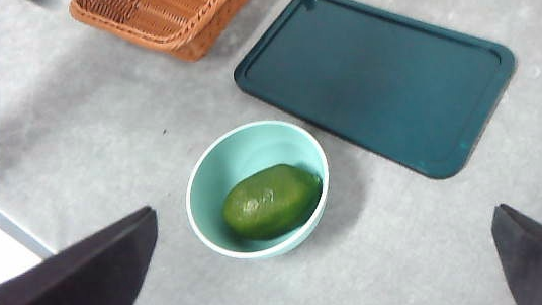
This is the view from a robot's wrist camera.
### Forward gap along the gripper's pointing direction between gripper tips and the tray @ <377, 79>?
A. 18 cm
B. 67 cm
C. 35 cm
C. 35 cm

### Is the tray @ <377, 79> located at the right of the gripper, in this picture?
A. No
B. Yes
B. Yes

